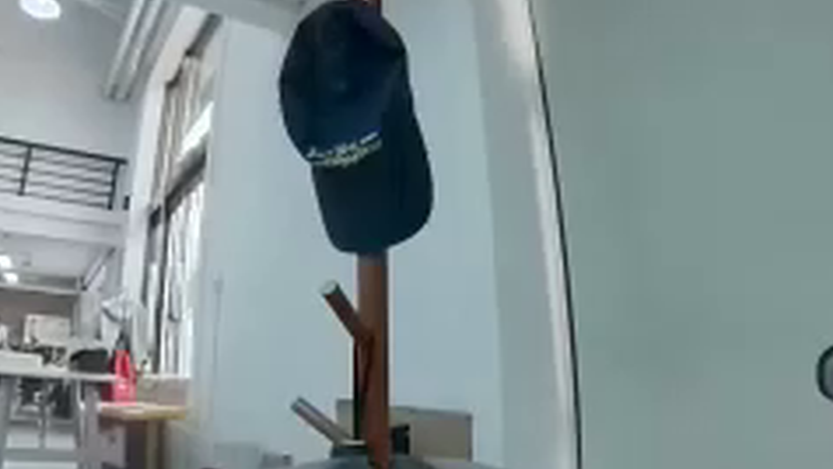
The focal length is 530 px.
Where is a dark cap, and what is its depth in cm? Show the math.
Position in the image: (348, 82)
Edges: (291, 140), (414, 114)
Apparent size = sqrt((414 - 291)**2 + (140 - 114)**2) = 126 px
Actual size ~ 14.2 cm
Depth = focal length * actual size / apparent size = 530 * 14.2 / 126 = 59.7 cm
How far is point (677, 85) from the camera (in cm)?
115.5
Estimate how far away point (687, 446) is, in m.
1.00
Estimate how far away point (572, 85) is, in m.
1.43
